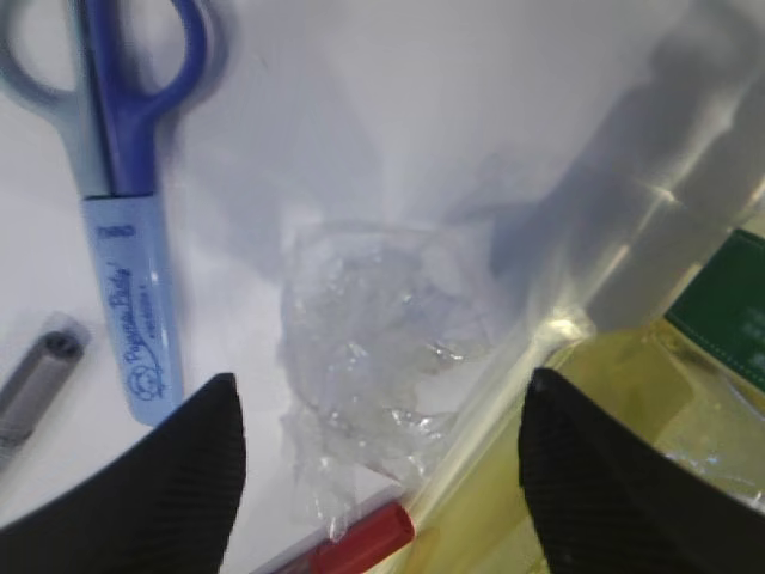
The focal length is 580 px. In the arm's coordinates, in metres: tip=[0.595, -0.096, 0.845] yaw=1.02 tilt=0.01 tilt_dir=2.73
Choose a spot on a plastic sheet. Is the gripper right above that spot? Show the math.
Plastic sheet: pixel (372, 347)
Spot straight below the gripper: (376, 287)
Gap right in the picture ≈ -0.001 m
Gap up in the picture ≈ -0.019 m
Picture right, in the arm's axes = (cos(yaw), sin(yaw)) = (cos(1.02), sin(1.02)) = (0.523, 0.852)
Picture up, in the arm's axes = (-sin(yaw), cos(yaw)) = (-0.852, 0.523)
Move = gap right * picture right + gap up * picture up = -0.001 * (0.523, 0.852) + (-0.019) * (-0.852, 0.523) = (0.016, -0.011) m
New position = tip + move = (0.595, -0.096) + (0.016, -0.011) = (0.611, -0.107) m
Distance to move = sqrt(0.016^2 + (-0.011)^2) = 0.019 m
Lined up (within 0.02 m)? 0.019 < 0.02, so yes
